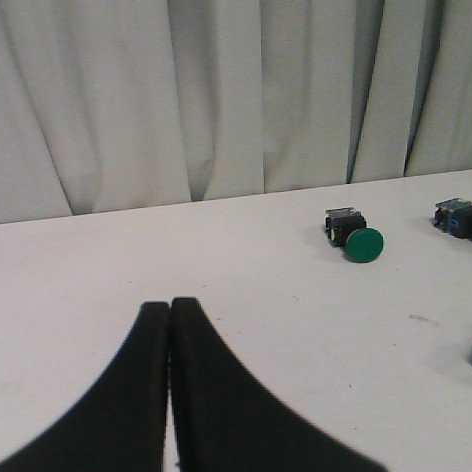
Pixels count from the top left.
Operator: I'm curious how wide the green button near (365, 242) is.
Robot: 3.7 cm.
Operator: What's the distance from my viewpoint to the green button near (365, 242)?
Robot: 50.0 cm.
